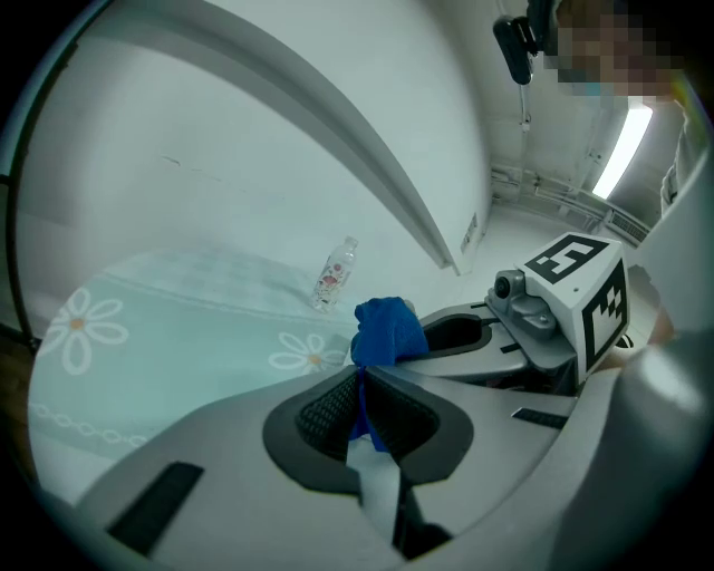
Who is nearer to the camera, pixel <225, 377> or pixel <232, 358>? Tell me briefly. Going with pixel <225, 377>.
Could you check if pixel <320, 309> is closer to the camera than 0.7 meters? Yes
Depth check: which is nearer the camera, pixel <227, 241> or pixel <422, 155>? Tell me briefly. Pixel <227, 241> is the nearer one.
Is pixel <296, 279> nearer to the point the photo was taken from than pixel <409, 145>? Yes
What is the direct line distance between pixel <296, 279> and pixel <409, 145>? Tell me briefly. ~0.915 meters
